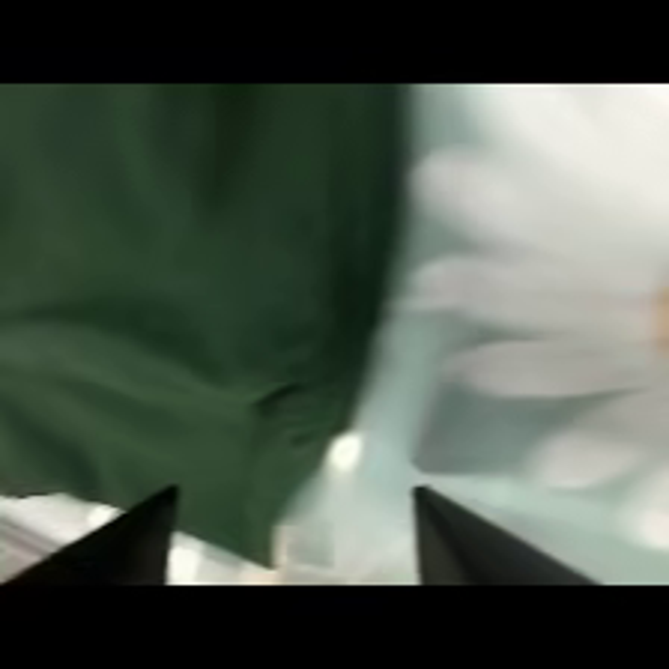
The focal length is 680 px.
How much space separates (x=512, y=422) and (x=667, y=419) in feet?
0.103

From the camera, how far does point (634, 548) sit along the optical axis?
0.163 meters

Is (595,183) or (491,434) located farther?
(491,434)

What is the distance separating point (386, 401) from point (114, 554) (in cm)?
7.3

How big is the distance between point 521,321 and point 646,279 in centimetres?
2.4

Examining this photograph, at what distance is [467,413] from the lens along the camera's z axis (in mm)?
160

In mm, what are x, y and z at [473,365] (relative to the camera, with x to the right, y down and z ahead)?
(40, -1, 148)

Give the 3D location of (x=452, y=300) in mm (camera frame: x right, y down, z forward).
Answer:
(33, -15, 139)

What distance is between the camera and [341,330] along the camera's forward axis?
0.160 m

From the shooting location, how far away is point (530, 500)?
17.0cm

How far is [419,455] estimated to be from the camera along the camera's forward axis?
179 mm

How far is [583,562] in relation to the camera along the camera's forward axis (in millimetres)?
177

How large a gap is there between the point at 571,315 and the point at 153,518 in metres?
0.106

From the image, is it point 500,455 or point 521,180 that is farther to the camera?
point 500,455

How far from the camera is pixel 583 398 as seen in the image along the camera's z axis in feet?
0.456

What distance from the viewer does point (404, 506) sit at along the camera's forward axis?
19.9cm

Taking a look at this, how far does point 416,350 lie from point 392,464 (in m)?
0.045

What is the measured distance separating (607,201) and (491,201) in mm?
19

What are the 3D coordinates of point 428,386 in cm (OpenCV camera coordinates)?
(3.2, 0.3, 16.0)

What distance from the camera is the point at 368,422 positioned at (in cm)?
18.0
